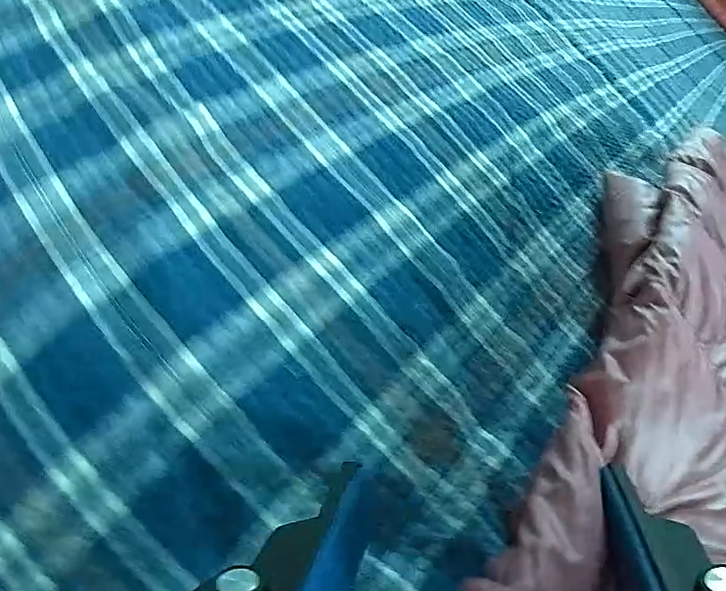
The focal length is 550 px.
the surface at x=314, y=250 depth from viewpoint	16.6 cm
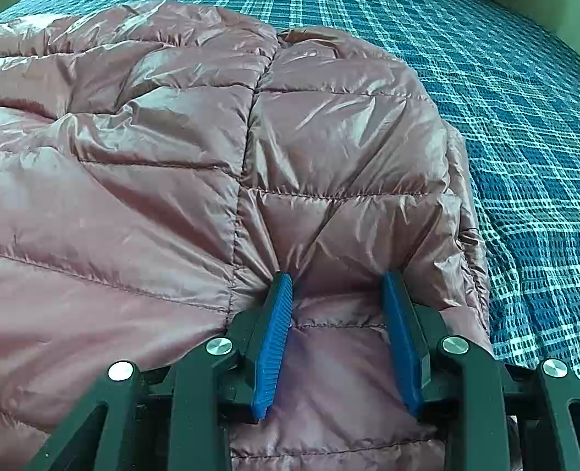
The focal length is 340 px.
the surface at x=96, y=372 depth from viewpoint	9.1 cm
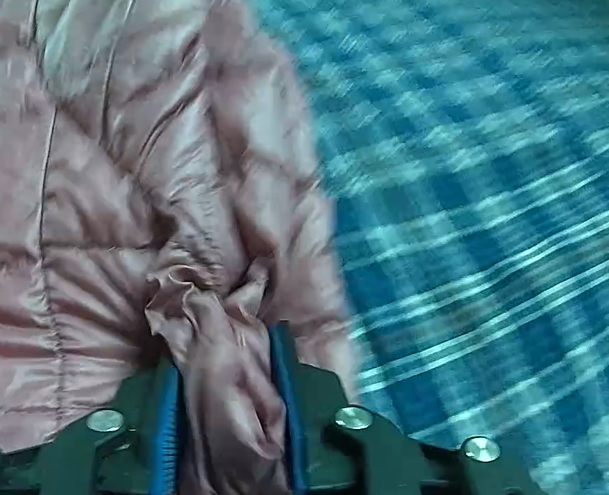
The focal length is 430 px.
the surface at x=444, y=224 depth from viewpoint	19.1 cm
